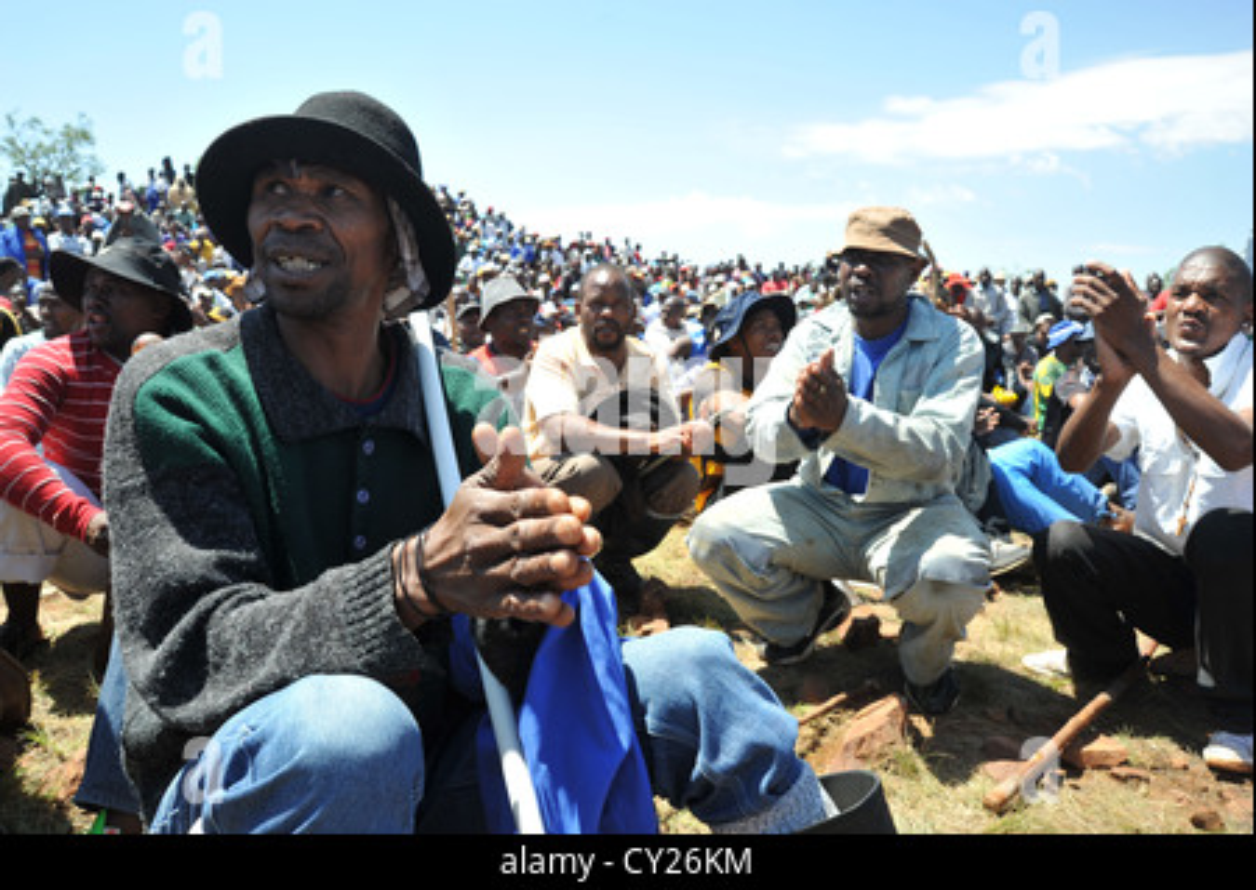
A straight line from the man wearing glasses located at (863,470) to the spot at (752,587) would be thirty-seven centimetres long.
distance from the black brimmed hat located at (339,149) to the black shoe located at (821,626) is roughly one hundred eighty-four centimetres
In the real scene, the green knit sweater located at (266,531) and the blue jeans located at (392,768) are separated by thirty-five centimetres, point to point.
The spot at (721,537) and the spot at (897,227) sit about eighty-two centimetres from each other.
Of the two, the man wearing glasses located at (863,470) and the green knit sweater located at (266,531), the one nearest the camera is the green knit sweater.
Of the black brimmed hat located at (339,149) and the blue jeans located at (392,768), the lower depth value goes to the blue jeans.
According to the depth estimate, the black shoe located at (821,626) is two hundred ninety-five centimetres from the camera.
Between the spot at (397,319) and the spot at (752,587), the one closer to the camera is the spot at (397,319).
